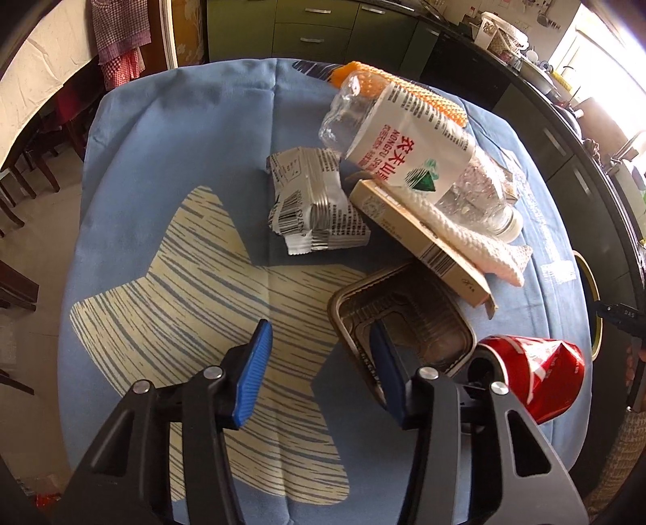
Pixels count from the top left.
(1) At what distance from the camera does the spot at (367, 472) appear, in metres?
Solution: 0.108 metres
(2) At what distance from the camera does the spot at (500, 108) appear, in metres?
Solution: 0.655 metres
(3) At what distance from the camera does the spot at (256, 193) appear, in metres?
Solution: 0.167 metres
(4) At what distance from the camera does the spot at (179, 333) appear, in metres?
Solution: 0.124 metres
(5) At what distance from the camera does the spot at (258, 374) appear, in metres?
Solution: 0.091 metres
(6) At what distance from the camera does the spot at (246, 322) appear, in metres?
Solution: 0.134 metres
